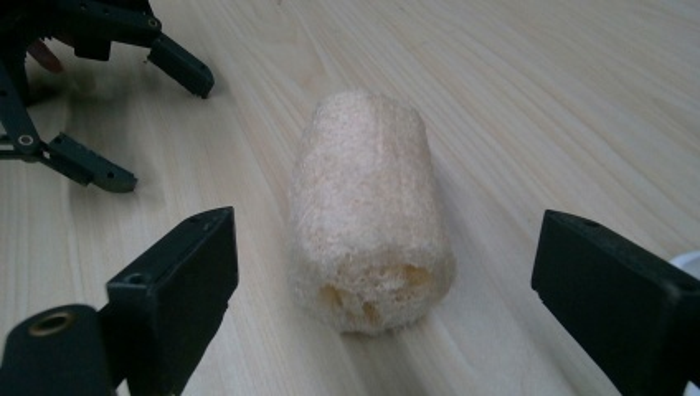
Prompt: Out of the surface at column 487, row 193 and the surface at column 339, row 289, which is closer in?
Response: surface at column 339, row 289

Prompt: Estimate depth: the surface at column 276, row 291. Report lengths in cm. Digits only.
Response: 17.0

Prompt: What's the z-distance of the surface at column 276, row 212 from the camera, in cm? Digits only.
Response: 19.4

Prompt: From where this photo was taken, how far away is the surface at column 177, row 378, in cm? Digits only.
Response: 6.5

